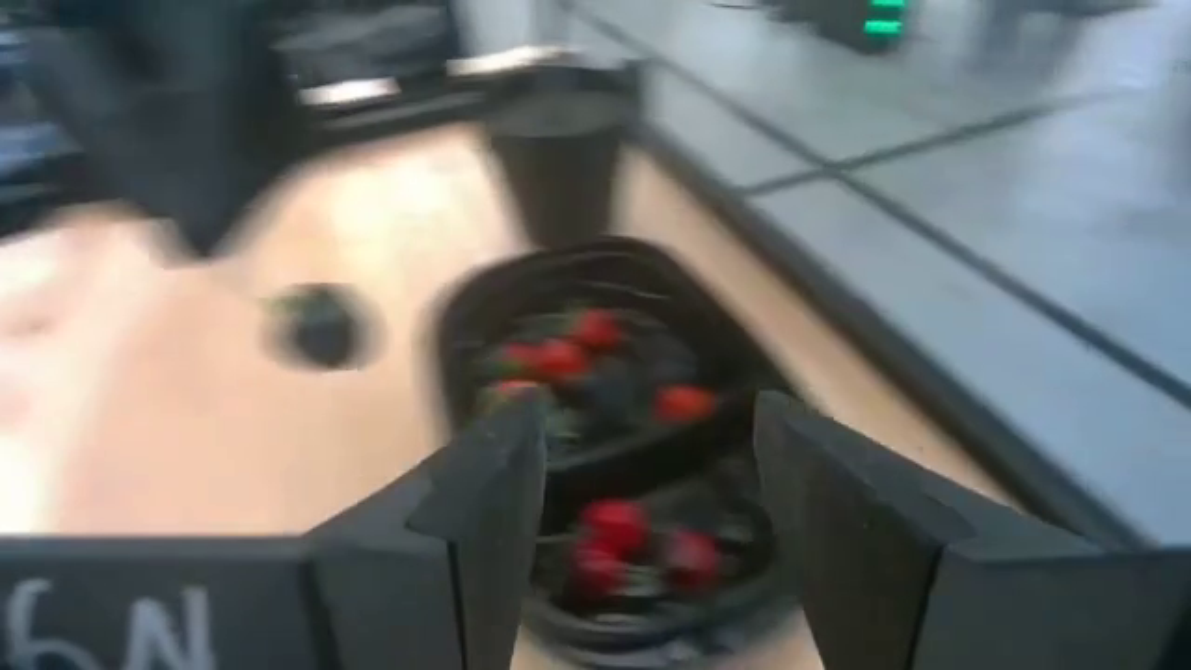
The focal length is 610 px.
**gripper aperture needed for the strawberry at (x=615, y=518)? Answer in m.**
I'd say 0.03 m.

